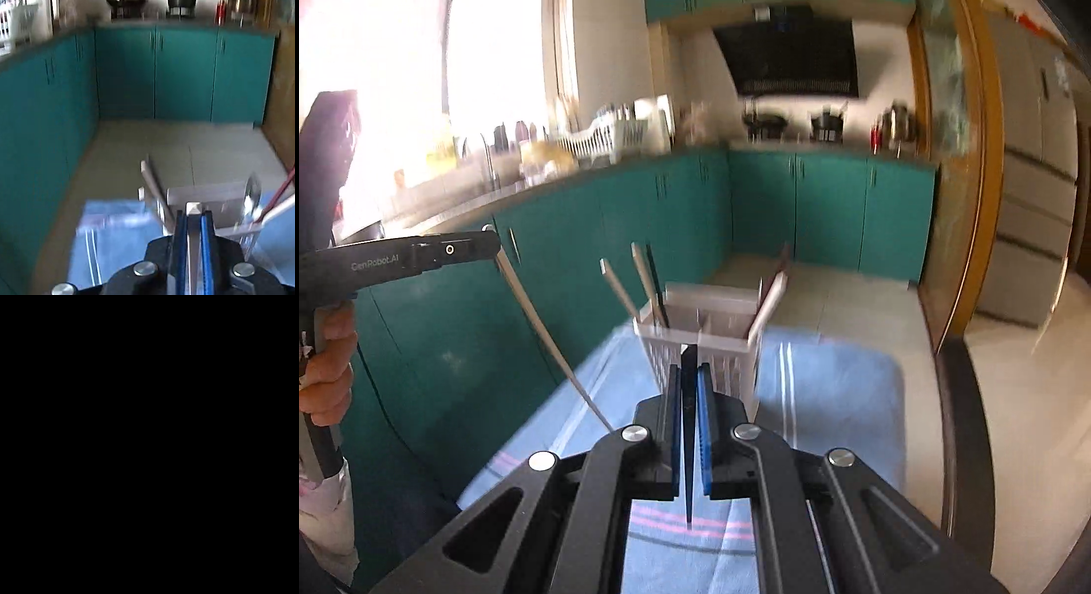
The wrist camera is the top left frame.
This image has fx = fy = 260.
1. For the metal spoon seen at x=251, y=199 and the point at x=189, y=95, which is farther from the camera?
the point at x=189, y=95
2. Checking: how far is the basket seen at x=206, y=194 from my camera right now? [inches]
15.3 inches
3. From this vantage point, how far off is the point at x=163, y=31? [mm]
1653 millimeters
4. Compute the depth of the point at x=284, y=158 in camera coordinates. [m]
1.540 meters
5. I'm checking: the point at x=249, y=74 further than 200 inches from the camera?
no
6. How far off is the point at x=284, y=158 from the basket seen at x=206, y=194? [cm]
139.5 centimeters
